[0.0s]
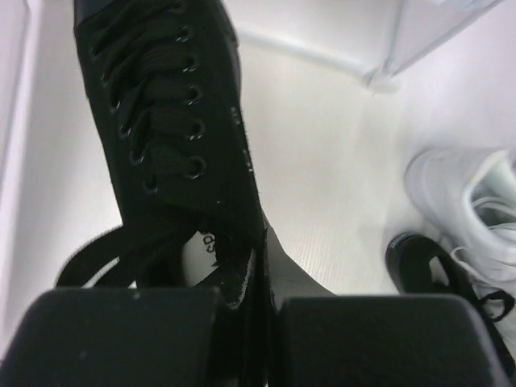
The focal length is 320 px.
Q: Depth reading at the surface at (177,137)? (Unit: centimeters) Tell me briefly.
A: About 13.9 cm from the camera.
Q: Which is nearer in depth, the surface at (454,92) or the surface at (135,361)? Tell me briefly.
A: The surface at (135,361) is closest.
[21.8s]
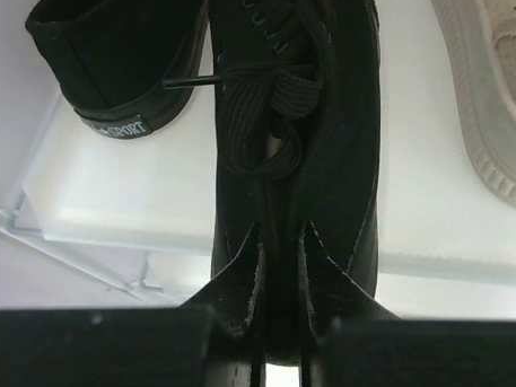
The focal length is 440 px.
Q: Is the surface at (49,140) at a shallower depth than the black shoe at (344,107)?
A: no
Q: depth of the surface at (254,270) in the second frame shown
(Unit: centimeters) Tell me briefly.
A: That's 10.2 cm.
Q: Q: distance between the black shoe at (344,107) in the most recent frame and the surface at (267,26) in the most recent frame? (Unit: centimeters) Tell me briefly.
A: About 4.4 cm, straight-line.
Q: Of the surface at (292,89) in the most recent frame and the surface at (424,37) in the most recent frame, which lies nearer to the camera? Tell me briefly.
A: Closer: the surface at (292,89) in the most recent frame
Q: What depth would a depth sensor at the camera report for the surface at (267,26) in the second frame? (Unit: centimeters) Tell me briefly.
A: It's 16.3 cm away.
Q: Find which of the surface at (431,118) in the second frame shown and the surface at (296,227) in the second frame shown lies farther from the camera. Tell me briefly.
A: the surface at (431,118) in the second frame shown
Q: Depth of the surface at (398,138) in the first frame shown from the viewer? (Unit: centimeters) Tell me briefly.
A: Depth: 39.2 cm.
